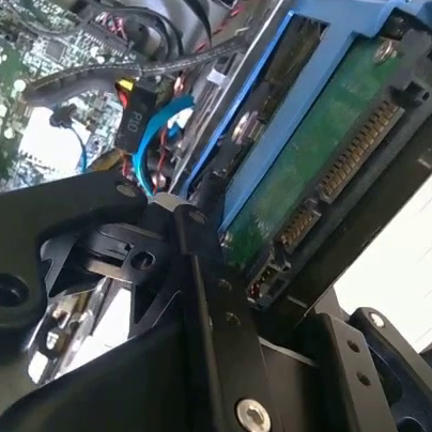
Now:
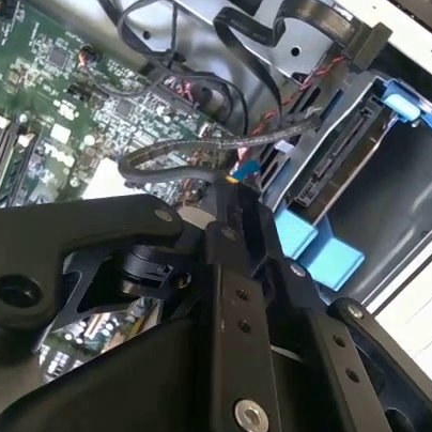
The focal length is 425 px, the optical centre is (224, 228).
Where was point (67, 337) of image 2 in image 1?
hidden
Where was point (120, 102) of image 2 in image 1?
[50, 42]
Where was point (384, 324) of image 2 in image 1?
hidden
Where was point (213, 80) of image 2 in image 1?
[146, 14]
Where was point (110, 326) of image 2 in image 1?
hidden
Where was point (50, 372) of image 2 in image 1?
hidden
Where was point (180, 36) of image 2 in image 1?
out of view
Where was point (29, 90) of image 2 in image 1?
out of view
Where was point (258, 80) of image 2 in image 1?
[196, 17]
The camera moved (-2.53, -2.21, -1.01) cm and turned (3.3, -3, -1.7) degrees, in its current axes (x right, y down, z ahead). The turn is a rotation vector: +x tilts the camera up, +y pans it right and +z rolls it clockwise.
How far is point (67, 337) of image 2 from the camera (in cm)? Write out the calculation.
Match in image 1: hidden, so can't triangulate
Depth ≈ 43.2 cm
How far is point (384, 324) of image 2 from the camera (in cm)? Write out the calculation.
Match in image 1: hidden, so can't triangulate
Depth ≈ 42.4 cm
